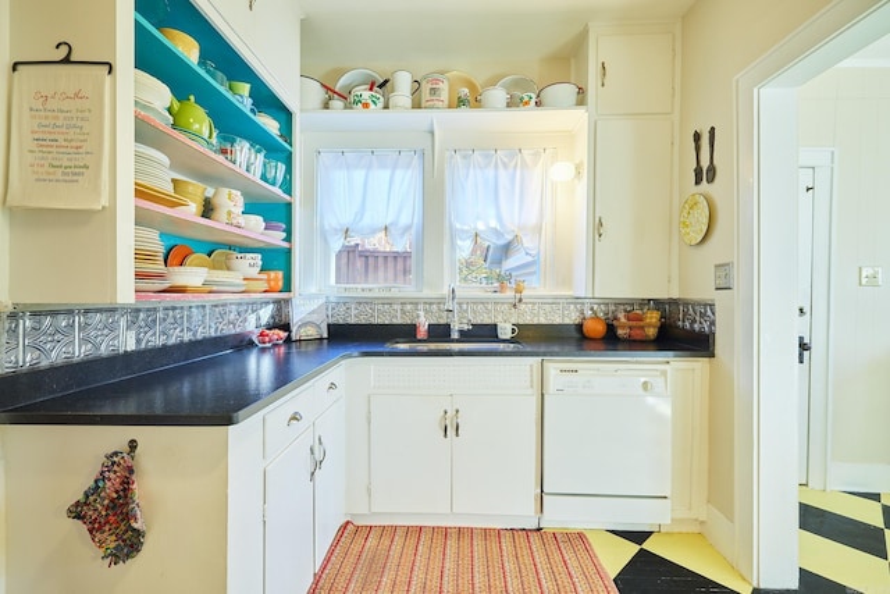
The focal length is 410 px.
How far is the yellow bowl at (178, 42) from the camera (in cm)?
133.1
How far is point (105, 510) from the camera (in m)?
0.93
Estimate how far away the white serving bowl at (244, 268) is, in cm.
177.1
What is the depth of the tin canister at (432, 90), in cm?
234.2
